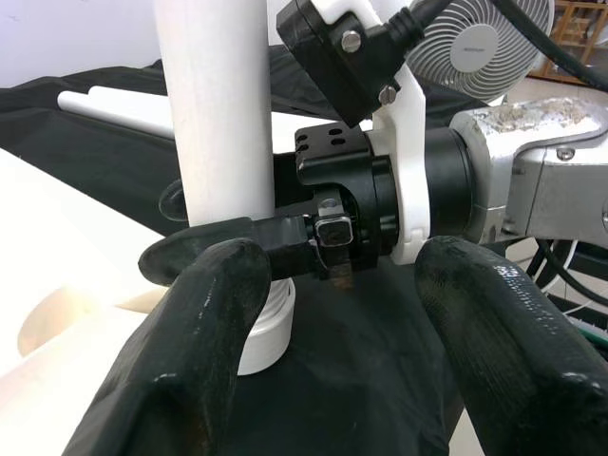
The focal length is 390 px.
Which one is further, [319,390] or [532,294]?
[319,390]

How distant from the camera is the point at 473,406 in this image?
0.237 ft

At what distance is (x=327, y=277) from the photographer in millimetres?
153

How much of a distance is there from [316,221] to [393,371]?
5.32 inches

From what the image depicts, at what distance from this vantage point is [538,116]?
0.146 meters

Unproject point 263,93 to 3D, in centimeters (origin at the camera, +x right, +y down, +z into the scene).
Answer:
(-1.7, -5.0, 14.4)

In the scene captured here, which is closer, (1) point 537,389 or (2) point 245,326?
(1) point 537,389

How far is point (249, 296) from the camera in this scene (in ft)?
0.288

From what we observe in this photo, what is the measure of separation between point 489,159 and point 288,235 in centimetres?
7.8

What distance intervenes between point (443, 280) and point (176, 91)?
0.113m

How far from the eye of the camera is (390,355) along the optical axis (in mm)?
239

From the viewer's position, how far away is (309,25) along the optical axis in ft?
0.385

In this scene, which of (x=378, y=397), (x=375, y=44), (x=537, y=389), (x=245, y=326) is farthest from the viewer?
(x=378, y=397)

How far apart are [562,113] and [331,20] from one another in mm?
96

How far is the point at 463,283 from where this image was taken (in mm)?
76

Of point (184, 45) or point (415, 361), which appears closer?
point (184, 45)

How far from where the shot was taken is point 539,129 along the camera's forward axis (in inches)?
5.56

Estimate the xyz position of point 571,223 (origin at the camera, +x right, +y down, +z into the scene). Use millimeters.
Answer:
(101, -1, 148)

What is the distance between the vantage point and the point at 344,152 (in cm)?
14.7

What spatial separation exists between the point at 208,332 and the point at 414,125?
10.4 cm

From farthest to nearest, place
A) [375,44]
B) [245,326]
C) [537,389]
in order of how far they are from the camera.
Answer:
[375,44] > [245,326] > [537,389]

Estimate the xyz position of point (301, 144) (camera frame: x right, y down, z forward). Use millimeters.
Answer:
(-3, -34, 163)

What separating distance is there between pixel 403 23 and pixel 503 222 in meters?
0.085
